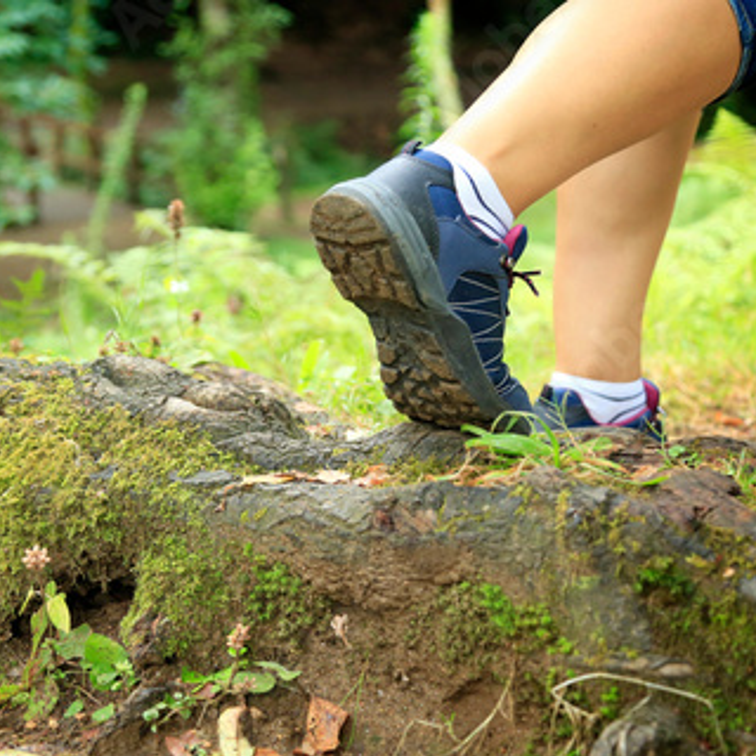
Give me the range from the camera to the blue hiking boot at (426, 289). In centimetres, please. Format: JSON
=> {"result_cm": 102.3}
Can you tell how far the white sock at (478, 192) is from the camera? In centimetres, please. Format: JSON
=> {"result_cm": 105.0}
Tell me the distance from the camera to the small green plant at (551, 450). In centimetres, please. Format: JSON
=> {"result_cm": 99.7}
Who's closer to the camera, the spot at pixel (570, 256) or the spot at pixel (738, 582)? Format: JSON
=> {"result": "spot at pixel (738, 582)"}
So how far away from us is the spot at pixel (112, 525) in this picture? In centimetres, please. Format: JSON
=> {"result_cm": 107.0}
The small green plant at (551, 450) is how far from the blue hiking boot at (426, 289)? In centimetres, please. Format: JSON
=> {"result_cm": 15.5}
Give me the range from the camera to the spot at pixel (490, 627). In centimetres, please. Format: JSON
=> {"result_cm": 93.7}
